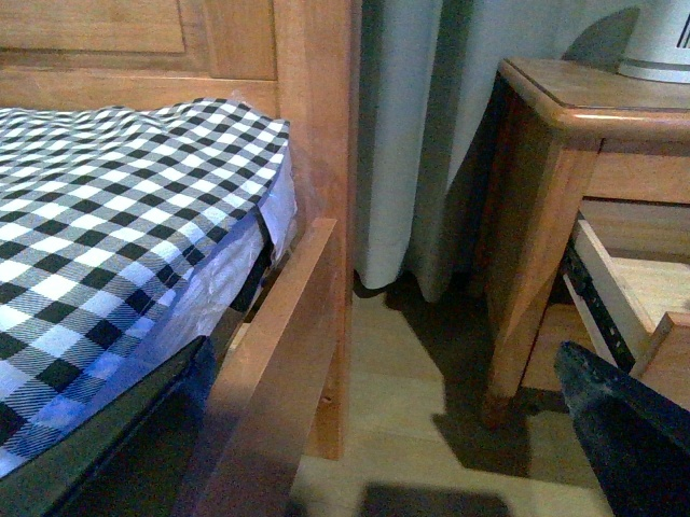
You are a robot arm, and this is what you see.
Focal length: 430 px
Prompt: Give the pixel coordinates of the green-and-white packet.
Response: I can't spot any green-and-white packet.

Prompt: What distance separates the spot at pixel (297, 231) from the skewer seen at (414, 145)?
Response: No skewer in view, so I can't say.

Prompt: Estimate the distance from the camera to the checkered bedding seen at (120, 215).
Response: 20.5 cm

